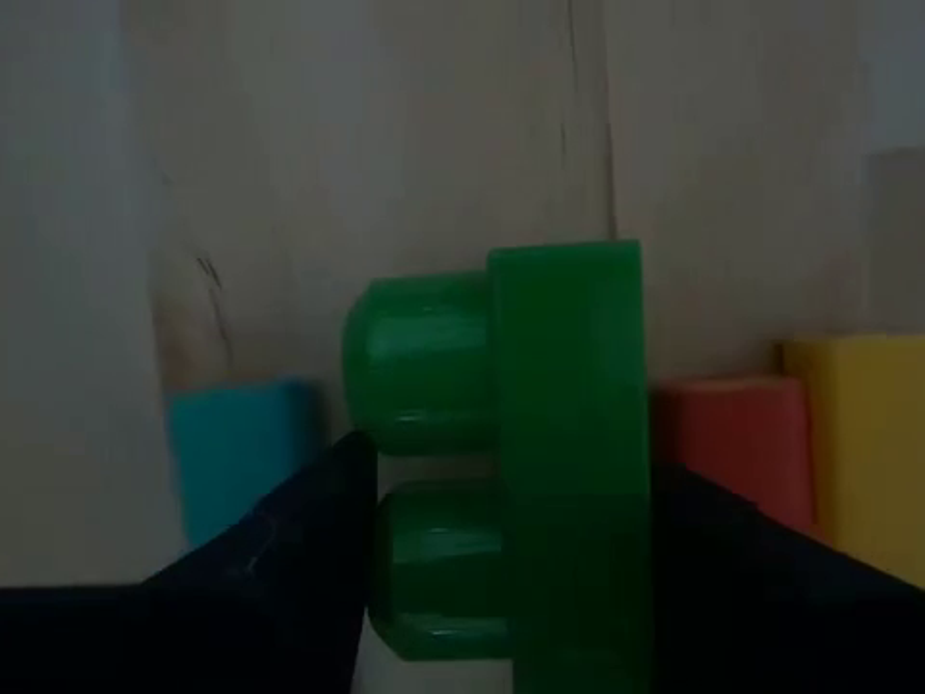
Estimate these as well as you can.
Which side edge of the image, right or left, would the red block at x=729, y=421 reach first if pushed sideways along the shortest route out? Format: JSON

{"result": "right"}

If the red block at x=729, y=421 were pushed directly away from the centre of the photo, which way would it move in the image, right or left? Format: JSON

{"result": "right"}

